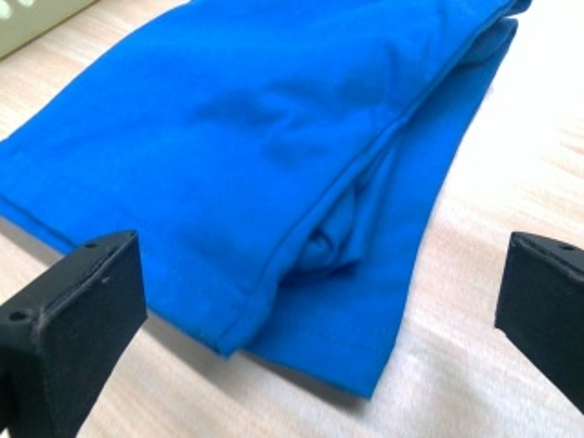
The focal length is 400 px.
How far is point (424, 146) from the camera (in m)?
0.161
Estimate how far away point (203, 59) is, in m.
0.171
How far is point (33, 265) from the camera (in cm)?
14.8
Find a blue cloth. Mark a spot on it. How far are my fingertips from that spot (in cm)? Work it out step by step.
Where the fingertips would meet: pixel (313, 242), depth ~ 11.2 cm
Blue cloth: pixel (252, 135), depth ~ 15.1 cm
Ahead = object depth - fingertip depth = 15.1 - 11.2 = 3.9 cm
Right of the fingertips ~ -2.0 cm
Down from the fingertips ~ -3.8 cm
Total distance = sqrt(ahead**2 + right**2 + down**2) = sqrt(3.9**2 + (-2.0)**2 + (-3.8)**2) = 5.8 cm
